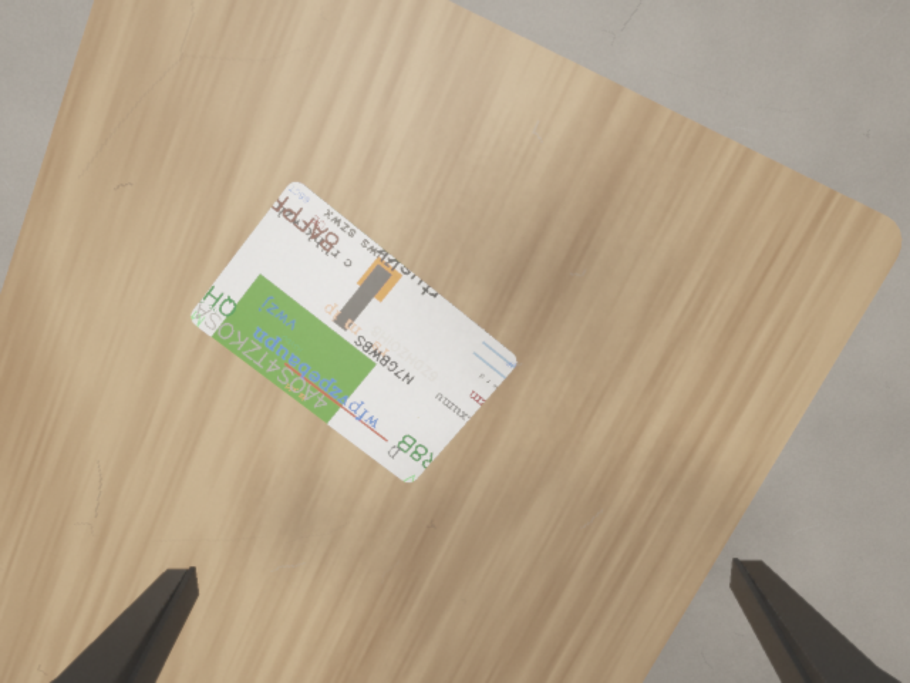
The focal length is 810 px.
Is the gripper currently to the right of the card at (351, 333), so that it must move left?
yes
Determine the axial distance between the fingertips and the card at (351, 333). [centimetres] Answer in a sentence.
Along the tool axis, the card at (351, 333) sits beyond the tool tip by 12.8 centimetres.
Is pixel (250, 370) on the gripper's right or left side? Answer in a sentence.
Relative to the end effector, pixel (250, 370) falls on the left.
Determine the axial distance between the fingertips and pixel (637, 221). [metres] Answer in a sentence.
Moving straight along its axis, the tool tip reaches the level of pixel (637, 221) after 0.131 metres.
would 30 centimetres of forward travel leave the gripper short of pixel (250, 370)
no
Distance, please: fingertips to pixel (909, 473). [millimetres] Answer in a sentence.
The straight-line distance between the gripper tips and pixel (909, 473) is 198 millimetres.
